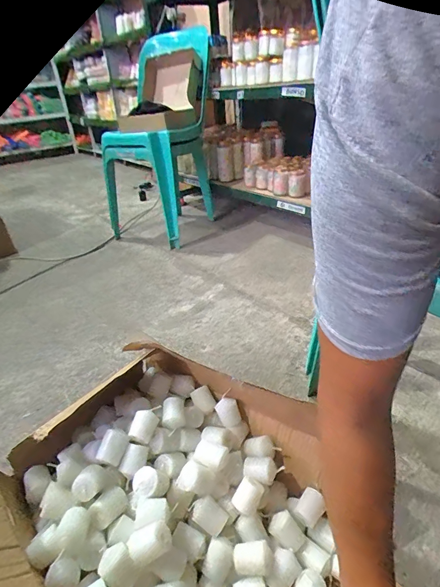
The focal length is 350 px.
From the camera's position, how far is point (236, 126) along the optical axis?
2115mm

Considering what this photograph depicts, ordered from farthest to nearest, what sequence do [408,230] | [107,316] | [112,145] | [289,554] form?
[112,145] > [107,316] > [289,554] > [408,230]

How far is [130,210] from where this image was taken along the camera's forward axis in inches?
84.95

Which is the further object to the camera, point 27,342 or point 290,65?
point 290,65

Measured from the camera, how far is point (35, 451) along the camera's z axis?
0.56 meters

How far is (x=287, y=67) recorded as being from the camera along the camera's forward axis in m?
1.26

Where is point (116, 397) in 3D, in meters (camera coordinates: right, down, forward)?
(-0.188, 0.190, 0.641)

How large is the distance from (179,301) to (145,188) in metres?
1.56

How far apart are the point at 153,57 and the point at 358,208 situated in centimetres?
181.0

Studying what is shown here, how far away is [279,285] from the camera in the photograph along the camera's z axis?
122.7cm

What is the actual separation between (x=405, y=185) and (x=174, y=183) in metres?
1.43

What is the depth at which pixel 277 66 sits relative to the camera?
1.30 m

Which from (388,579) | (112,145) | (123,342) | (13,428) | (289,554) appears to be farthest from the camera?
(112,145)

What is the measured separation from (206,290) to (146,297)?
220mm

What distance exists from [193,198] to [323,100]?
2.22 meters

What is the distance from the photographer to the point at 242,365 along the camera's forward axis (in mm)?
897

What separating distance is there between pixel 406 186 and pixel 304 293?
102.0cm

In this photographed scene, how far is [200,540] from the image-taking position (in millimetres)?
485

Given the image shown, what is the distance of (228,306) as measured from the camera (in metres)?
1.14

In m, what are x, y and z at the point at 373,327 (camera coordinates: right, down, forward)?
(0.106, 0.023, 0.242)

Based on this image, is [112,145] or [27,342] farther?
[112,145]

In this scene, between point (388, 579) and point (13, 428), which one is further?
point (13, 428)

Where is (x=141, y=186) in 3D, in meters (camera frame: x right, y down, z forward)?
(-0.568, -0.771, 2.540)
